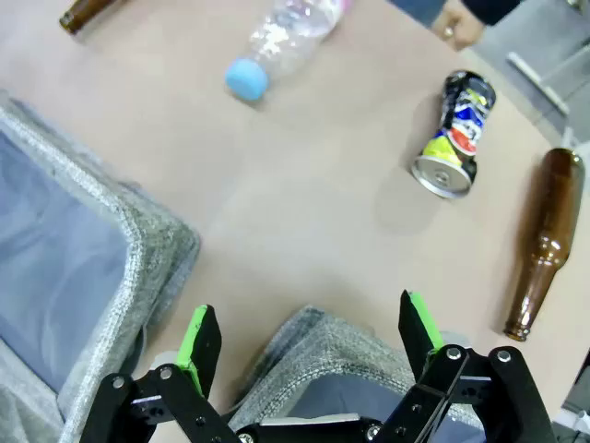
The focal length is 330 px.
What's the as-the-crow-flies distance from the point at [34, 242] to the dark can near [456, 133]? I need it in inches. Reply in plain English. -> ~13.8 inches
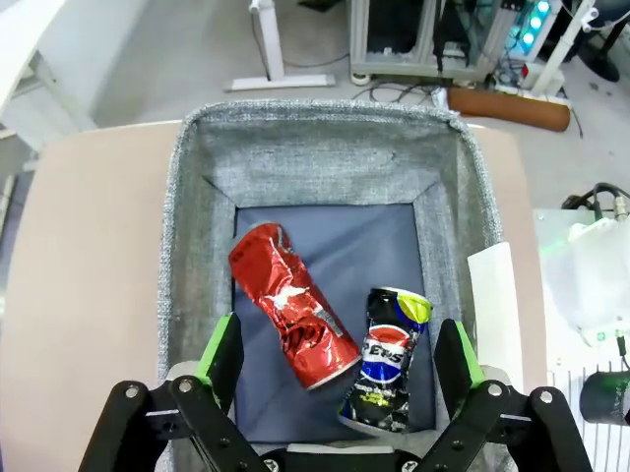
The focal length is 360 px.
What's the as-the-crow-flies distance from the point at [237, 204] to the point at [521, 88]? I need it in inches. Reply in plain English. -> ~81.3 inches
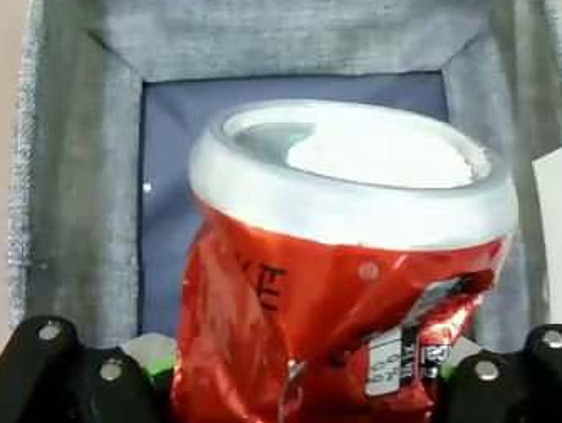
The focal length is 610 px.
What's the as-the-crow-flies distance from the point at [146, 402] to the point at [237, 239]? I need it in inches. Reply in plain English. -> ~1.3 inches
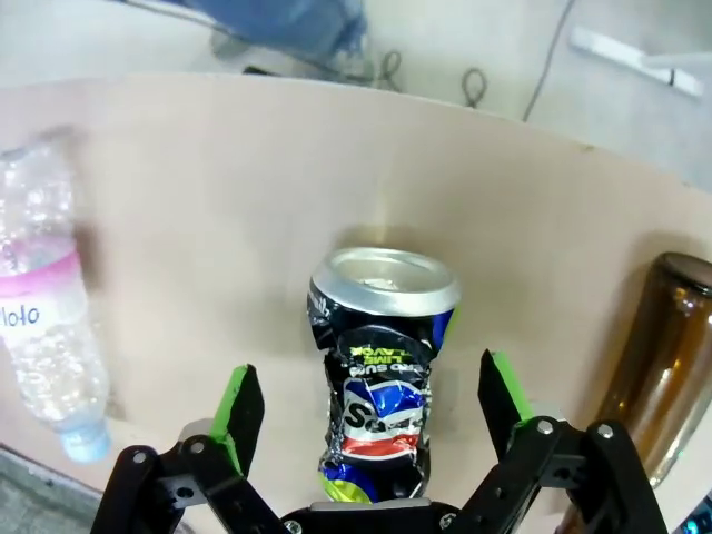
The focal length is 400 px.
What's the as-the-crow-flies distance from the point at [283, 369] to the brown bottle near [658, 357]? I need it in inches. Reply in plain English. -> ~6.2 inches
